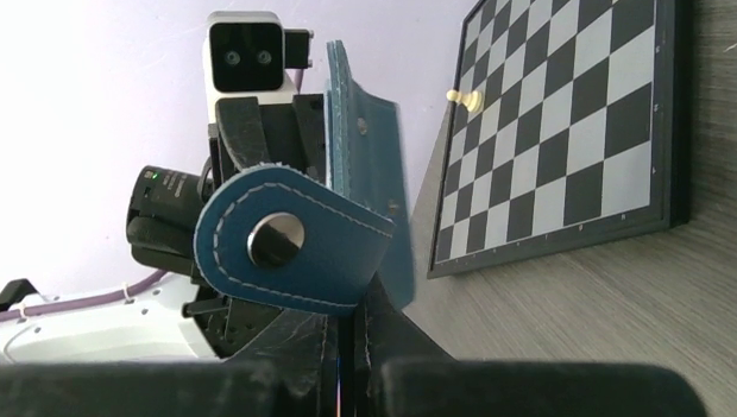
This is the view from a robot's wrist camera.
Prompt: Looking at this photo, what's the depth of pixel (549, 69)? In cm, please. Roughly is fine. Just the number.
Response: 39

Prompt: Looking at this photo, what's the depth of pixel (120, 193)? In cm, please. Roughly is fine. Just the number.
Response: 73

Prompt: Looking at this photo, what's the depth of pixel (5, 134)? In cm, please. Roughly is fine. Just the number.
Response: 69

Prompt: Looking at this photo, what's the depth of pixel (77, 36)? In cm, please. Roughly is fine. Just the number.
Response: 66

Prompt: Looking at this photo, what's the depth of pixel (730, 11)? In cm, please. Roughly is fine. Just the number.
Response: 27

